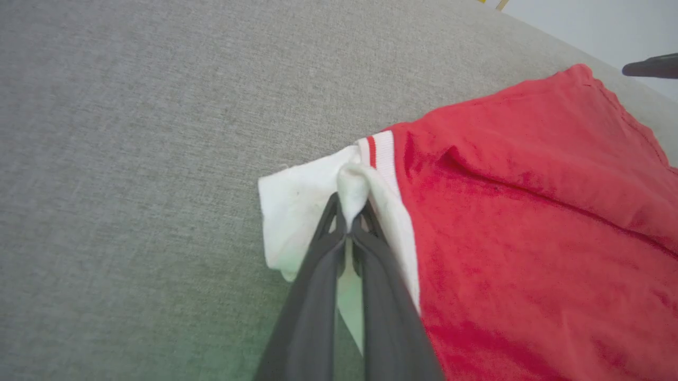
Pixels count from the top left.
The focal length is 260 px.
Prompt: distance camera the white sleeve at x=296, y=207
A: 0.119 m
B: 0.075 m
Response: A

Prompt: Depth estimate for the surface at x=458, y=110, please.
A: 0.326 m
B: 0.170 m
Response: B

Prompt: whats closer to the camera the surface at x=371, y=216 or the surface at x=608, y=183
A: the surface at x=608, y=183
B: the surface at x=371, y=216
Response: B

